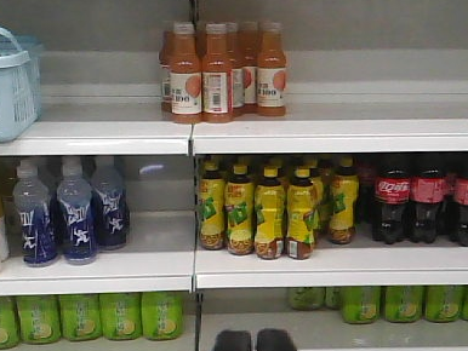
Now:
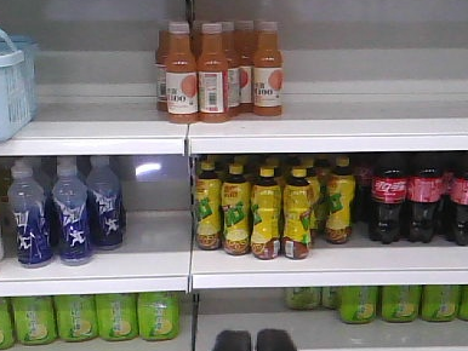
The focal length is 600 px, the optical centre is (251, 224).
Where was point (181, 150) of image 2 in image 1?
[185, 150]
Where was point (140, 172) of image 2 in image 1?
[144, 172]
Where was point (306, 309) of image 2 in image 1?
[309, 309]
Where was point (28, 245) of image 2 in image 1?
[33, 244]
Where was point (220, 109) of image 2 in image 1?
[223, 109]
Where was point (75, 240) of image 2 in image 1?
[80, 239]
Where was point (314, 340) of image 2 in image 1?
[317, 340]
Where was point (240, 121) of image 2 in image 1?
[244, 121]
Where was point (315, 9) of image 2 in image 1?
[319, 9]
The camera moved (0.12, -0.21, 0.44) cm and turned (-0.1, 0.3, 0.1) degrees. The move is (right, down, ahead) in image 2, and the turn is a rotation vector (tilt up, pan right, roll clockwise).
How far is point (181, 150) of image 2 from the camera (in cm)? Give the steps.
Same point in image 1: (185, 150)
Lens distortion: small
Without the rotation = (185, 150) rotated by (0.1, -0.3, -0.1) degrees = (182, 149)
Parallax in x = 182 - 181 = 1 px, too small to triangulate
Estimated depth ~ 115.6 cm
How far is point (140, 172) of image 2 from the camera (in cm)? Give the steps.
Same point in image 1: (144, 172)
Lens distortion: small
Without the rotation = (144, 172) rotated by (0.1, -0.3, -0.1) degrees = (141, 171)
Parallax in x = 141 - 140 = 1 px, too small to triangulate
Estimated depth ~ 154.6 cm
